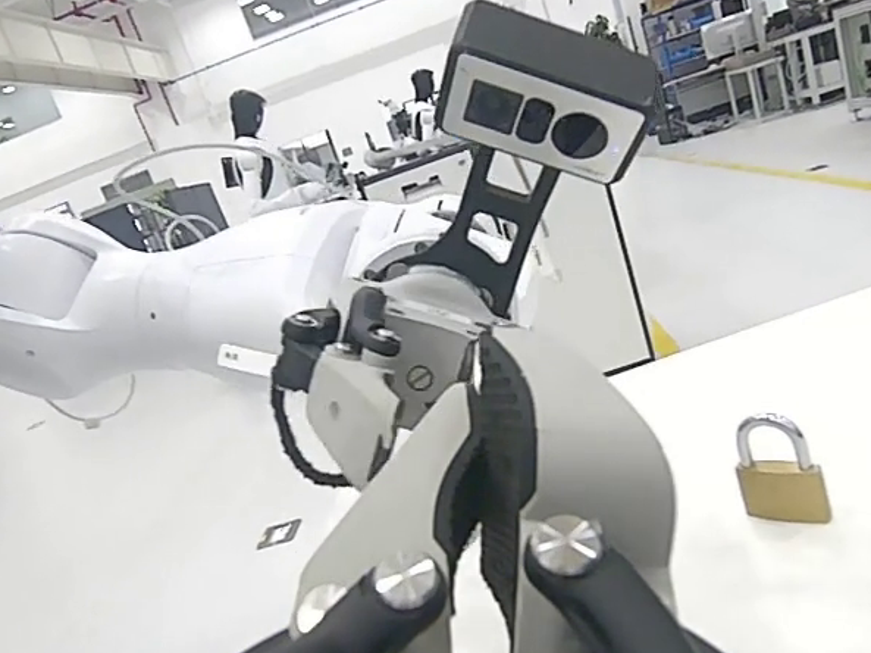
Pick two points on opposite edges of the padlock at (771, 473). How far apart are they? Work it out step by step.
Physical size ≈ 4.1 cm
Edge pixels: (738, 482), (813, 463)
Size in the image = √((813 - 738)² + (482 - 463)²) = 77 px
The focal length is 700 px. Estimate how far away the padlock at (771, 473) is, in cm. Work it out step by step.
Distance = focal length · physical size / size in the image = 700 · 4.1 / 77 = 37.3 cm
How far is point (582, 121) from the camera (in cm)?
22.9
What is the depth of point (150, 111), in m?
6.947
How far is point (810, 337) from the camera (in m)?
0.587
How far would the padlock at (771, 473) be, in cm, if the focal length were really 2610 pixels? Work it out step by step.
Distance = focal length · physical size / size in the image = 2610 · 4.1 / 77 = 139.0 cm
